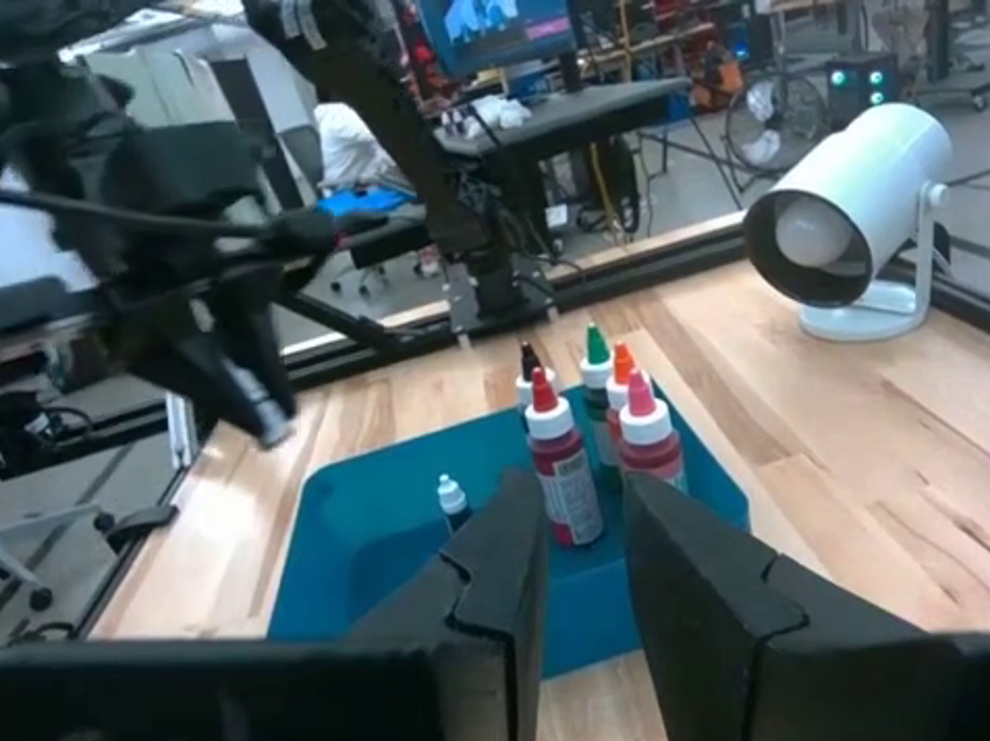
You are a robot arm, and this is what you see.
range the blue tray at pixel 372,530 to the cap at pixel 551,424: 18.4 centimeters
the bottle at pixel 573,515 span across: 3.1 centimeters
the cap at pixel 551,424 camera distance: 39.7 centimeters
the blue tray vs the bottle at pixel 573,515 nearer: The bottle
